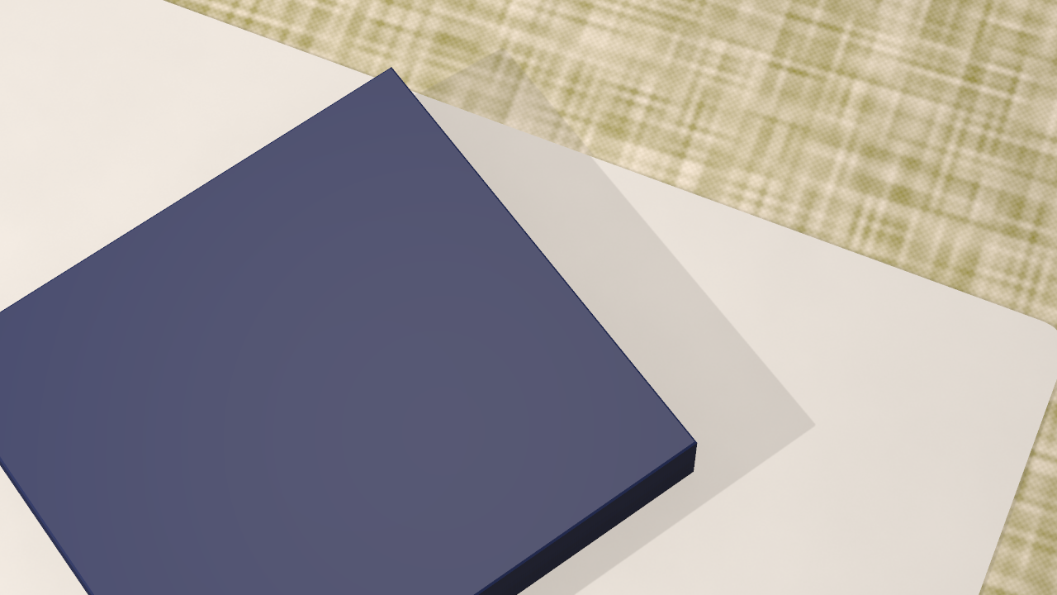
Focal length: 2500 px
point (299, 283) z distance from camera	97 centimetres
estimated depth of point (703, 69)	104 centimetres
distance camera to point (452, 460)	93 centimetres
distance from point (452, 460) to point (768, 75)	23 centimetres
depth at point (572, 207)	101 centimetres
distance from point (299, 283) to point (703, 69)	20 centimetres
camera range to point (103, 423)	94 centimetres
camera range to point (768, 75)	104 centimetres
